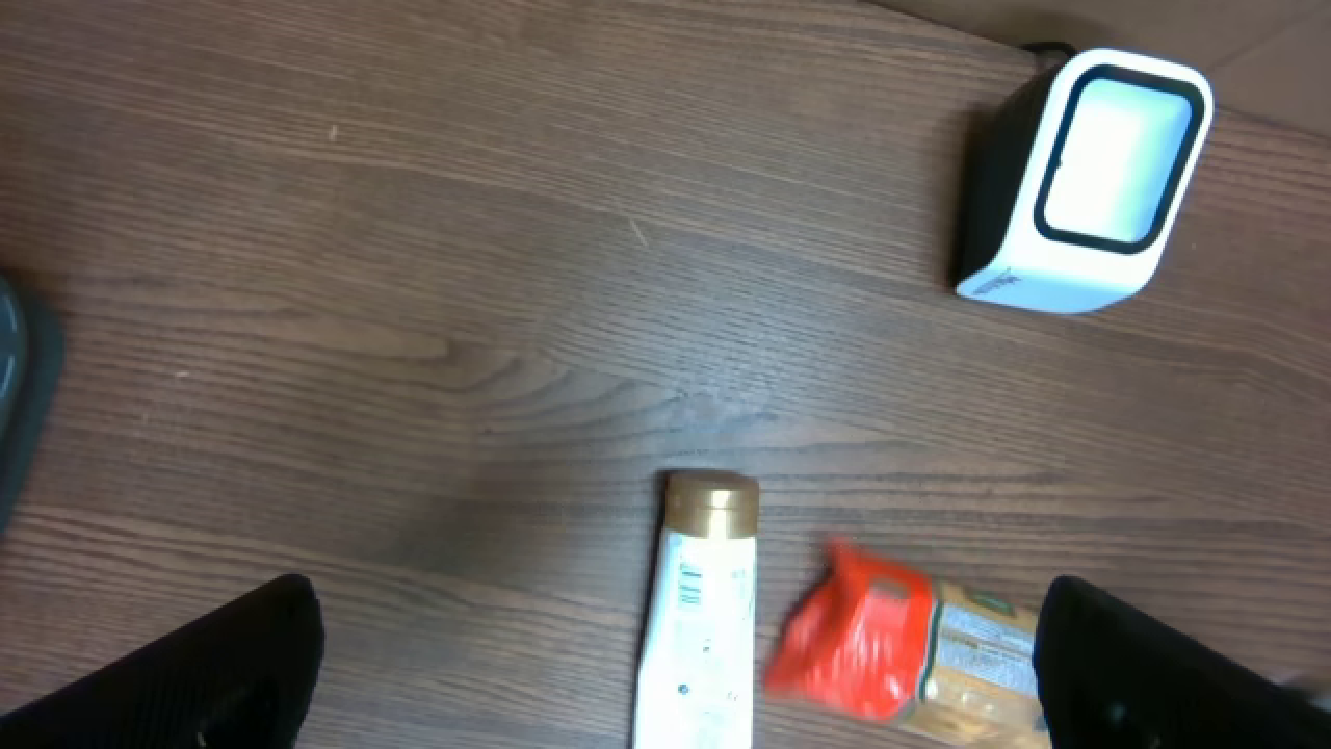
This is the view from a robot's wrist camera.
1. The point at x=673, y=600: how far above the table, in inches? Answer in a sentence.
It's 1.1 inches up.
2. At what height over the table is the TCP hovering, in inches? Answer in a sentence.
The tips are 11.1 inches up.
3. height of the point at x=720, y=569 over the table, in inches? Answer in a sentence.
It's 1.6 inches up.
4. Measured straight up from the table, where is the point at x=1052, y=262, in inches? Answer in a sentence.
It's 2.4 inches up.
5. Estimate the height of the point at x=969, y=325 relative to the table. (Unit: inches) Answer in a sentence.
Its height is 0.0 inches.
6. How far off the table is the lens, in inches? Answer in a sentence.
It's 14.9 inches up.
